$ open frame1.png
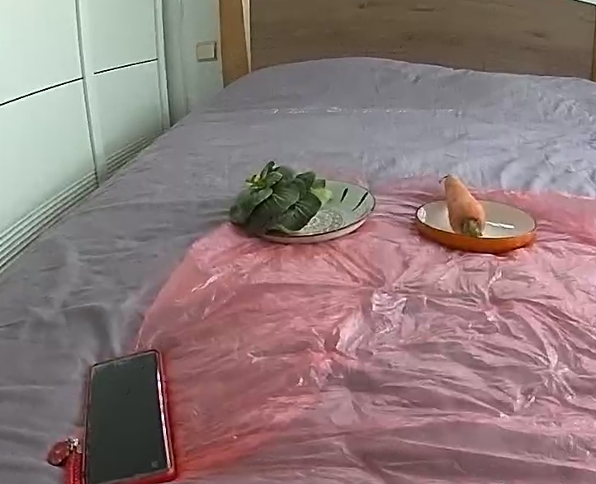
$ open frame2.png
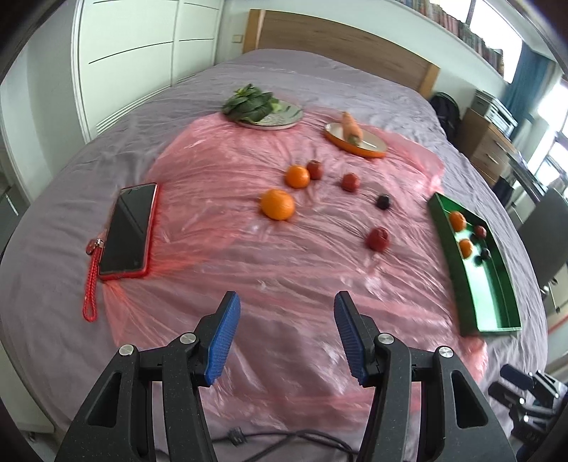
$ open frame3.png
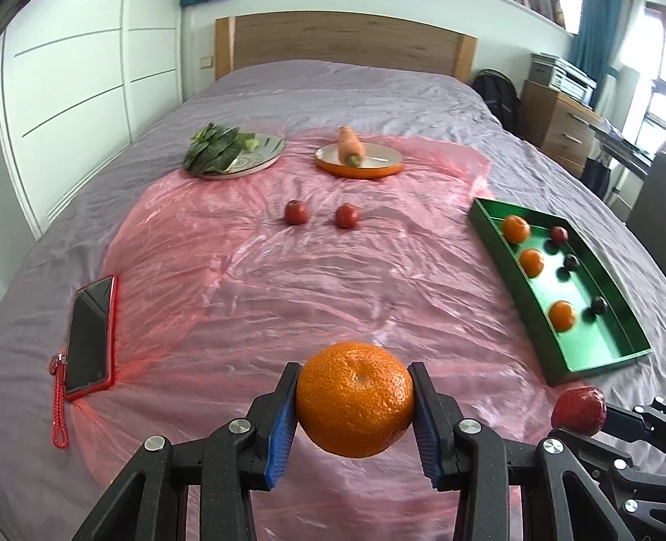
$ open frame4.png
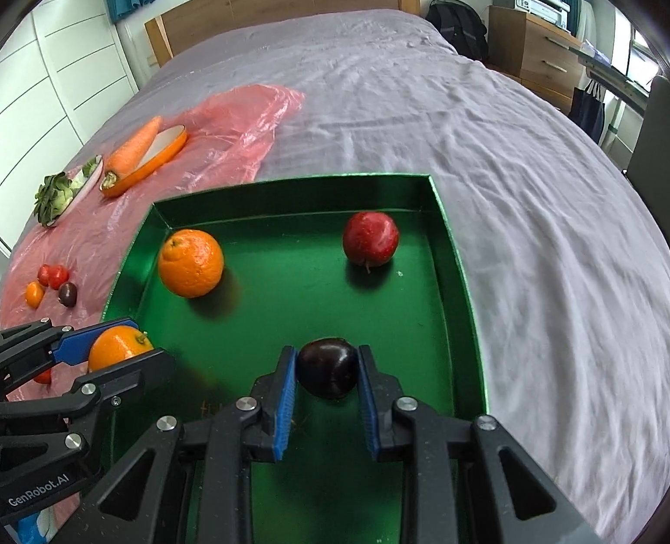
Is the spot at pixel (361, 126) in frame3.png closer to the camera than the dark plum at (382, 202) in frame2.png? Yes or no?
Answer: no
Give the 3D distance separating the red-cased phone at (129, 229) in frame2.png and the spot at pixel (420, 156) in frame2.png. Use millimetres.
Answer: about 670 mm
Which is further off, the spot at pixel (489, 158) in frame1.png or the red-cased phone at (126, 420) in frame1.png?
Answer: the spot at pixel (489, 158) in frame1.png
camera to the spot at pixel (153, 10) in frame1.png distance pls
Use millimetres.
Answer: about 1886 mm
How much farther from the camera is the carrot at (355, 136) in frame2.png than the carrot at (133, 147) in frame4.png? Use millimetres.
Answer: 147 mm
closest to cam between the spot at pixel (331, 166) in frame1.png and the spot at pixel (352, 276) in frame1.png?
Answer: the spot at pixel (352, 276) in frame1.png
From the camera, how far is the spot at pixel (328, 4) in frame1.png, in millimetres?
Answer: about 1810 mm
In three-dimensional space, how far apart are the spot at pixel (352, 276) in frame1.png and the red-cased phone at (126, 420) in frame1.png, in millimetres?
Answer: about 289 mm
